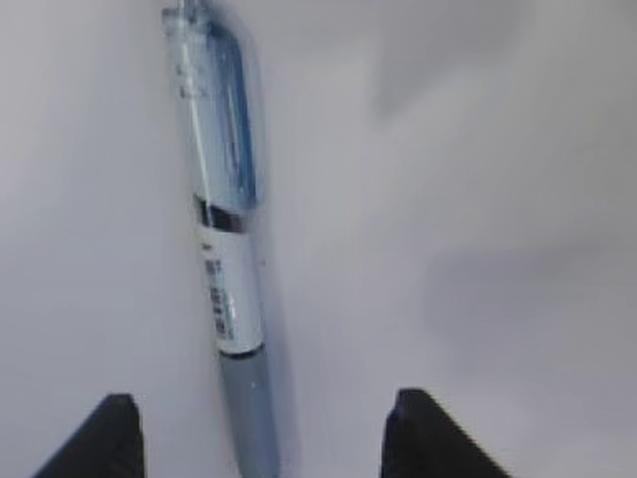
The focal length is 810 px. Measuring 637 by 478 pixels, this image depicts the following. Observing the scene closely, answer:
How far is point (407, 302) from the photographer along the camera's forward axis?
8.27 inches

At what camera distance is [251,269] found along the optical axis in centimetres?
20.0

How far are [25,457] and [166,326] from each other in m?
0.054

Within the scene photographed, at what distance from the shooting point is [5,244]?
0.194 metres

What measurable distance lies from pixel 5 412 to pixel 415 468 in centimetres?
14.4

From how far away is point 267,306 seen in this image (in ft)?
0.678

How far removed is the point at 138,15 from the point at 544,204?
10.7 cm

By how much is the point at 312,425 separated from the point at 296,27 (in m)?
0.104

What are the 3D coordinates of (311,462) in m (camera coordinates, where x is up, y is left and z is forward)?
(-0.061, 0.002, 0.223)

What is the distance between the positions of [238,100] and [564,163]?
0.081m

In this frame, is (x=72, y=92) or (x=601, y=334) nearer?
(x=72, y=92)

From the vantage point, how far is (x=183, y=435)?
0.216 metres

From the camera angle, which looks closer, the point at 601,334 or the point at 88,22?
the point at 88,22

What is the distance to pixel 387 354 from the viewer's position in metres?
0.214

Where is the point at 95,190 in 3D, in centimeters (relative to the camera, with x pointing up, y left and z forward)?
(1.2, 5.3, 19.3)

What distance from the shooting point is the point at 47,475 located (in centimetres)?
9.1

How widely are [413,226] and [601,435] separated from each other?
0.081m

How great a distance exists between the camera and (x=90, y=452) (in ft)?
0.316

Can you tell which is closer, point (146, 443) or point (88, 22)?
point (88, 22)

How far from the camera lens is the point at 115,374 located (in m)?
0.208

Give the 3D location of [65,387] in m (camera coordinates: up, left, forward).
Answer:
(-0.039, 0.066, 0.208)
